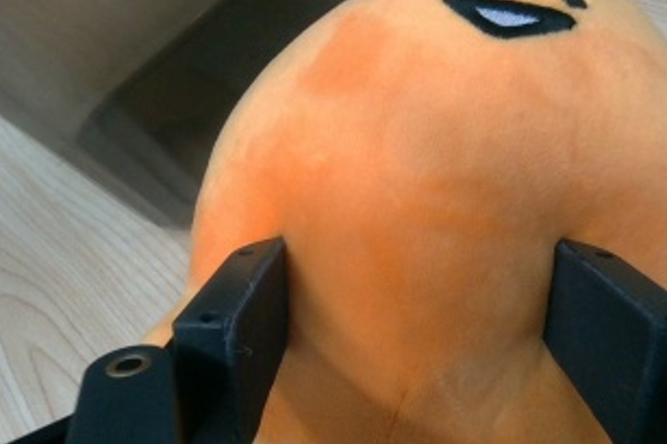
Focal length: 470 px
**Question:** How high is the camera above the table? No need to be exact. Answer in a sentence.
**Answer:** It's 0.16 m up.

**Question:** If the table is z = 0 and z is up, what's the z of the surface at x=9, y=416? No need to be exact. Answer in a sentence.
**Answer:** It's 0.00 m up.

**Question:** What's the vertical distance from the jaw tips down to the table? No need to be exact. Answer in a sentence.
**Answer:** I'd estimate 0.06 m.

